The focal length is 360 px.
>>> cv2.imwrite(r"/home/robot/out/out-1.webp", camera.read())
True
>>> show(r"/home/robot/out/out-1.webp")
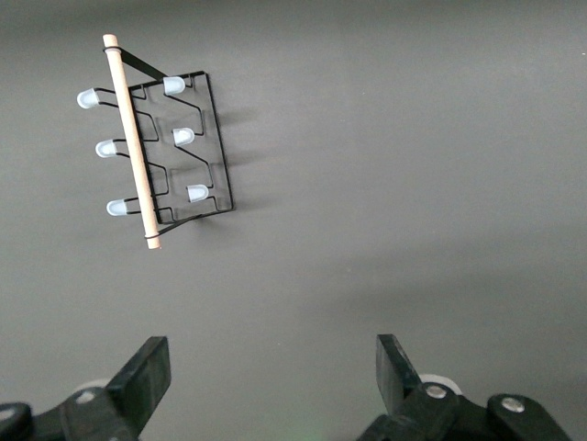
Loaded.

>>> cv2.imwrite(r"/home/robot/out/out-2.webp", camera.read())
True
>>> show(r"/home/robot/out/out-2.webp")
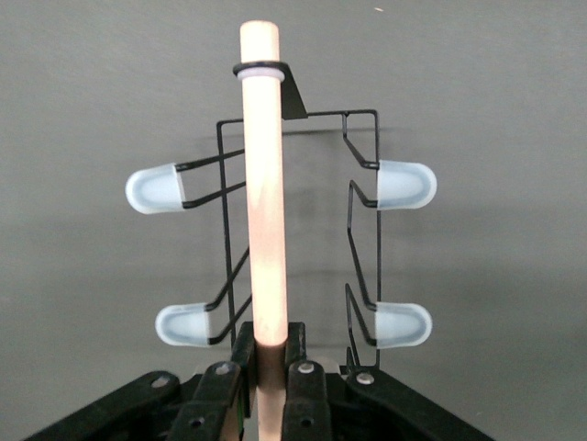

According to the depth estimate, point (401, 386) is 0.107 m from the camera.
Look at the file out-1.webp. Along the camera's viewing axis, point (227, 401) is 0.661 m out.
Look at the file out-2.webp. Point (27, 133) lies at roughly 0.354 m from the camera.
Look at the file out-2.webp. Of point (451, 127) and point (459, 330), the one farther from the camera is point (459, 330).
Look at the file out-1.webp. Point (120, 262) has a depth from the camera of 0.625 m.
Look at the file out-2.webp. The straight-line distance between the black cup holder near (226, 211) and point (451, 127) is 0.240 m.
